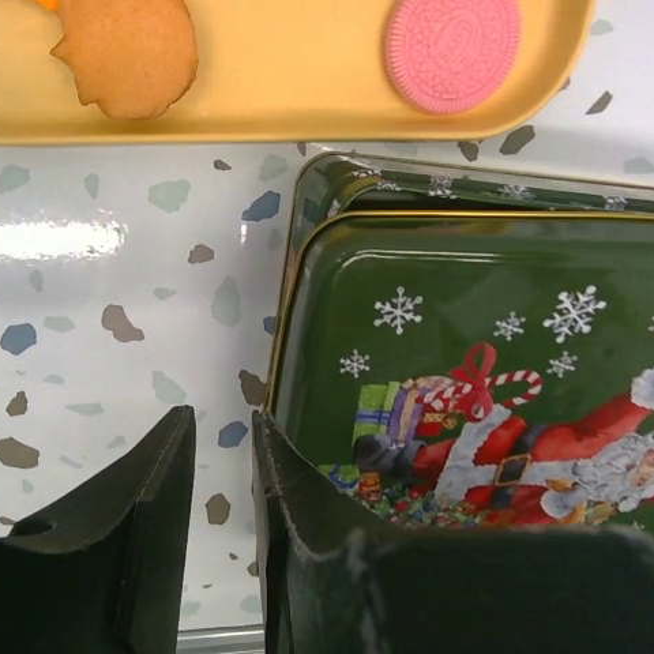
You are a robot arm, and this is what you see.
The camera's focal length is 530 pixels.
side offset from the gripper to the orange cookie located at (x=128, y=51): left: 2.7 cm
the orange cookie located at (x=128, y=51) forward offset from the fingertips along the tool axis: 8.4 cm
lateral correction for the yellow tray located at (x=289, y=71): right
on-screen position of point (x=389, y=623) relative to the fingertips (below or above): below
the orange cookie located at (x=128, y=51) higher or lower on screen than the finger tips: higher
